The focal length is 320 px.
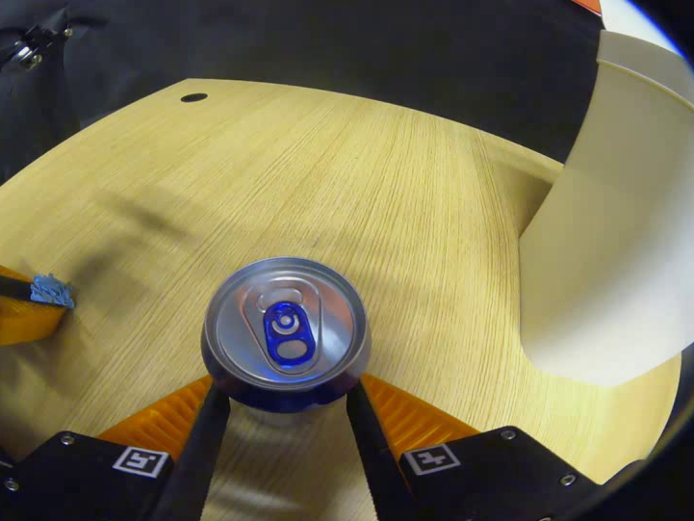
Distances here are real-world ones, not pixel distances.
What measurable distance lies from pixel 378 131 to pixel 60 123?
62.7 cm

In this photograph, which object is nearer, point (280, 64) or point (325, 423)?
point (325, 423)

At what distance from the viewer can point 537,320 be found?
21.0cm

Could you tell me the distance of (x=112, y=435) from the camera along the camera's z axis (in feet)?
0.218

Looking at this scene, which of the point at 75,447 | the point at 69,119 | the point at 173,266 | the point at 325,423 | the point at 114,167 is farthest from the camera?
the point at 69,119

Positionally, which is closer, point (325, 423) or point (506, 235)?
point (325, 423)

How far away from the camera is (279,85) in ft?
1.597

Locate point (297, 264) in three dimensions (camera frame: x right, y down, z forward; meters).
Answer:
(-0.017, 0.002, 0.107)

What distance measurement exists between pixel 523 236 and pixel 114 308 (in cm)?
37.2

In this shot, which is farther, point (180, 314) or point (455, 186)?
point (455, 186)

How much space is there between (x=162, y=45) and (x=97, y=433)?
72.5 cm

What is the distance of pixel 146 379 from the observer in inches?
5.87

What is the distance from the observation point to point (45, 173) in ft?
0.814

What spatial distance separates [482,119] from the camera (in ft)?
1.461

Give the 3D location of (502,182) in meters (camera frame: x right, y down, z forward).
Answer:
(0.213, -0.111, 0.363)

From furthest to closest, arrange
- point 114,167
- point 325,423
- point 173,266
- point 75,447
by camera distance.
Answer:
point 114,167 > point 173,266 > point 325,423 > point 75,447

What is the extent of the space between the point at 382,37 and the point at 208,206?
401mm

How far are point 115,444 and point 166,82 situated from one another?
730mm

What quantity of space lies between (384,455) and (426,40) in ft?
1.723

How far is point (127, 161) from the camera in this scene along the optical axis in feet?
0.925

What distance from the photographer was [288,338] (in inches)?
3.70

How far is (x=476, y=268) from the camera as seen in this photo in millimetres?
257

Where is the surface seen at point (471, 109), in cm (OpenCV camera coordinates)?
(22.5, -27.8, 43.5)
